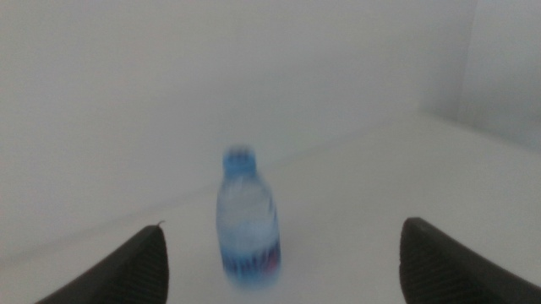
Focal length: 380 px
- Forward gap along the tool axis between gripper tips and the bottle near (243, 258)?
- about 220 mm
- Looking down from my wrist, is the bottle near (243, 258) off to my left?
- yes
